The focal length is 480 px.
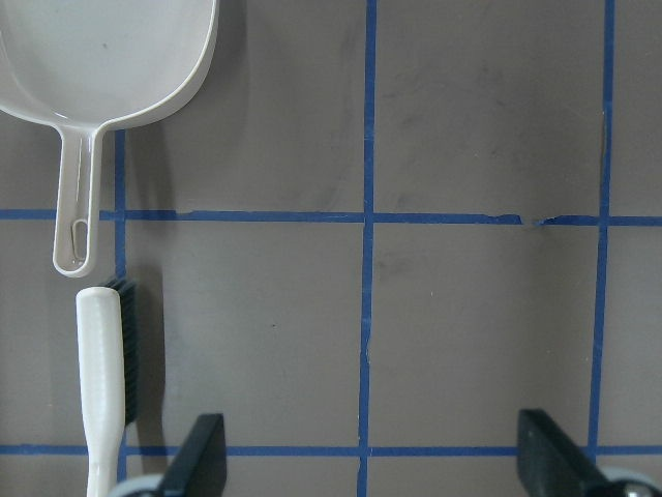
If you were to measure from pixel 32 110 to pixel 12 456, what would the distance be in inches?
13.64

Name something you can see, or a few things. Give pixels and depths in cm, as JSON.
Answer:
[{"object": "white brush", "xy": [102, 383], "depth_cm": 42.8}, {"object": "white dustpan", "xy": [102, 52], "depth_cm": 45.8}]

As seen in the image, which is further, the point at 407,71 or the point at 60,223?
the point at 407,71

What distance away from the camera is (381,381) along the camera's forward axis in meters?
0.484

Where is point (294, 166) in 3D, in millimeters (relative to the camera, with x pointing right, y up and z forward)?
(-42, 78, 470)

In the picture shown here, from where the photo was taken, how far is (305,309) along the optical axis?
1.570ft

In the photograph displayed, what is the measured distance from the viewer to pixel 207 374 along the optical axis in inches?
18.93

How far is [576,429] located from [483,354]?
126 millimetres

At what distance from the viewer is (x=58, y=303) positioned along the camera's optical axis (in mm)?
474

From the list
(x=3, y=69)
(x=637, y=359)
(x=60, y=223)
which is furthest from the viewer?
(x=637, y=359)

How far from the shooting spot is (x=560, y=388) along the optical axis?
48.8 cm

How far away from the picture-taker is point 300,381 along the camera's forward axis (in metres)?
0.483

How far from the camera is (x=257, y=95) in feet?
1.525

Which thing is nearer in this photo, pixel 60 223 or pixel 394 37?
pixel 60 223

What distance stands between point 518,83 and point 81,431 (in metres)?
0.559

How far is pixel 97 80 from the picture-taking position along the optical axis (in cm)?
46.1

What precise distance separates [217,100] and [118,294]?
0.673 feet

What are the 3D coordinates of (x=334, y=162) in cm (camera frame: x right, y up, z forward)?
(-0.3, 8.2, 47.0)
